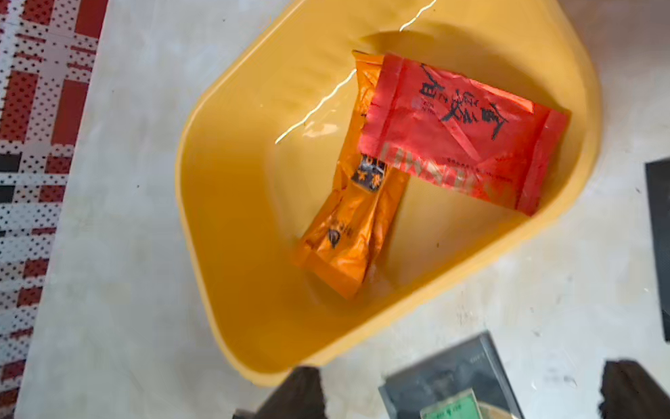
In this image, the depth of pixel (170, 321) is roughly four hundred forty millimetres.
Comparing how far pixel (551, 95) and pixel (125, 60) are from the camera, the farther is pixel (125, 60).
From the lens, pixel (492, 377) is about two hundred fifty millimetres away.
